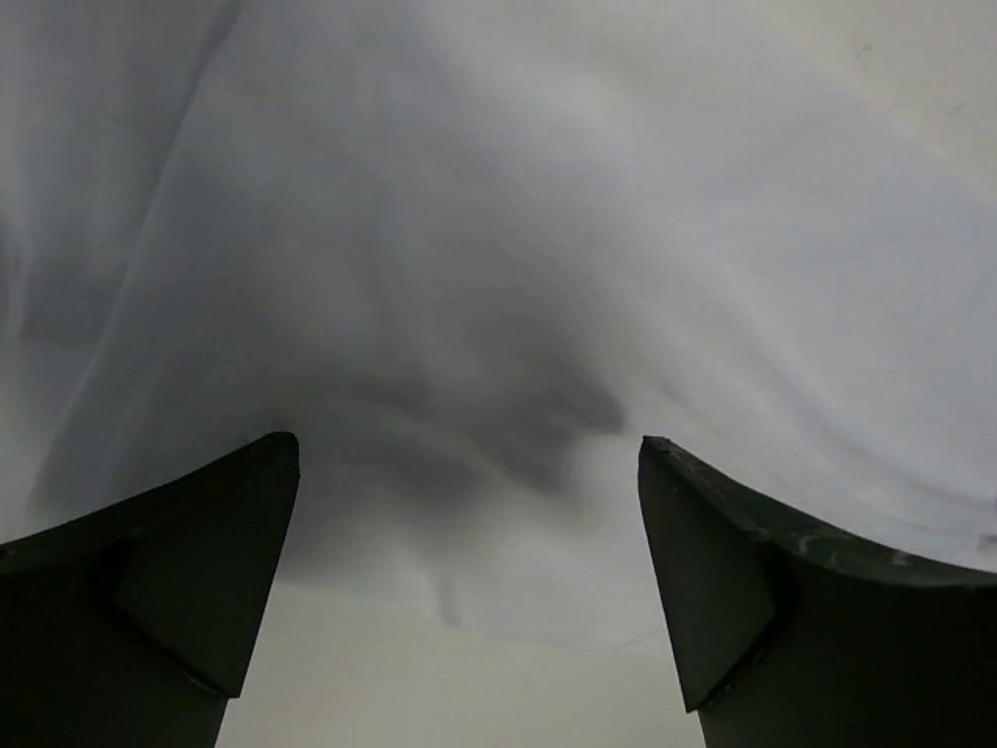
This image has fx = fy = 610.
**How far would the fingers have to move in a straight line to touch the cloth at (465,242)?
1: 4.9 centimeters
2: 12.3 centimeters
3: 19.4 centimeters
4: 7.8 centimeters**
1

